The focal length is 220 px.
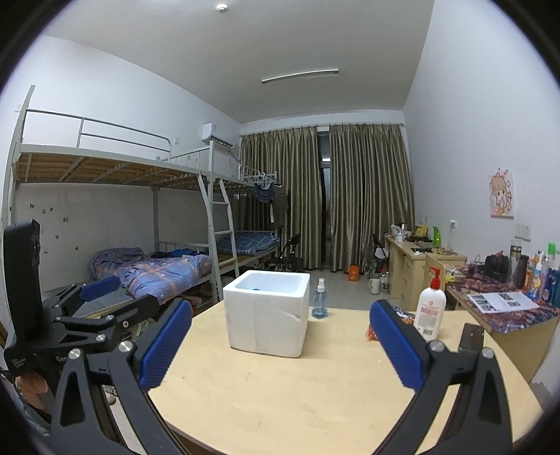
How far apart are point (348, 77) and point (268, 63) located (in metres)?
1.18

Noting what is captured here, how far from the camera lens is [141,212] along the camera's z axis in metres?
2.23

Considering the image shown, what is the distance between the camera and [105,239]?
5.743 feet

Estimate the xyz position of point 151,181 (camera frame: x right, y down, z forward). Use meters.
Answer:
(-1.465, -0.646, 2.063)

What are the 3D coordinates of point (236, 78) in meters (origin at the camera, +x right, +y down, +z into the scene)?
(-0.661, -2.395, 2.526)

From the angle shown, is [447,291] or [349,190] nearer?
[447,291]

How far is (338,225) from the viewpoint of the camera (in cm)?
368.2

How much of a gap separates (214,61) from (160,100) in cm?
92.4

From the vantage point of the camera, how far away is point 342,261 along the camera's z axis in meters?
3.71

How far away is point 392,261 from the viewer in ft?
8.28

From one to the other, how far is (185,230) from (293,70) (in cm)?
282.3

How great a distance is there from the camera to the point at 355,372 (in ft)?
1.20

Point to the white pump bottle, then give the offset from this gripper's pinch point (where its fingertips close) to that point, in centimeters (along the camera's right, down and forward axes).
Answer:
(429, 311), offset (37.2, 14.6, 29.0)

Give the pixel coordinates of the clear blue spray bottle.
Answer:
(319, 299)

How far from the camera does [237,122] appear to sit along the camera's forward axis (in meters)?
4.13

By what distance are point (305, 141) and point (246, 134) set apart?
52.67 inches

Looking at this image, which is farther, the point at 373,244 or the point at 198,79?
the point at 373,244

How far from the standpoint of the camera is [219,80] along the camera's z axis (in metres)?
2.52

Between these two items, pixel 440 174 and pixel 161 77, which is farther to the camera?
pixel 161 77
